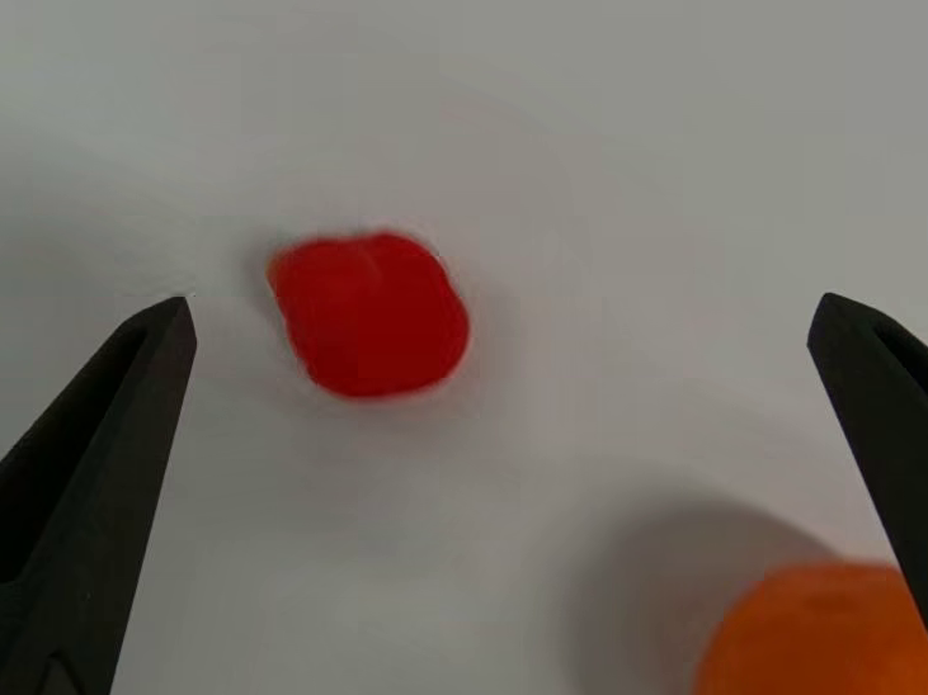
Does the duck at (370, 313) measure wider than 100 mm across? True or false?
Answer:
False
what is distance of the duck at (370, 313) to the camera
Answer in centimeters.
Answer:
The duck at (370, 313) is at a depth of 21.0 cm.
